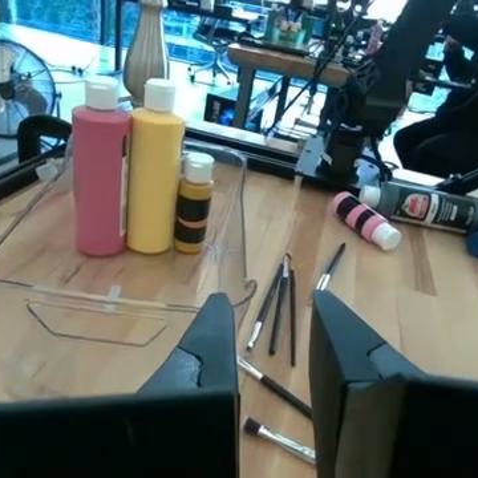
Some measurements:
Q: If a sensor reports each object's distance from the lens in meters, which reading would be lower, the ochre paint bottle @ (198, 163) or the floor fan?
A: the ochre paint bottle
B: the floor fan
A: A
Q: After the wrist spins the camera half a turn around its viewing axis, where would the ochre paint bottle @ (198, 163) be relative to the floor fan: right or left?
A: left
B: right
A: A
Q: If the two objects were slid sideways until they lined up along the camera's line of sight, which would be blocked from view, the ochre paint bottle @ (198, 163) or the floor fan?
A: the floor fan
B: the ochre paint bottle
A: A
Q: To start with the rightmost of the two items in the image, which should the arm pick up, the ochre paint bottle @ (198, 163) or the floor fan?
A: the ochre paint bottle
B: the floor fan
A: A
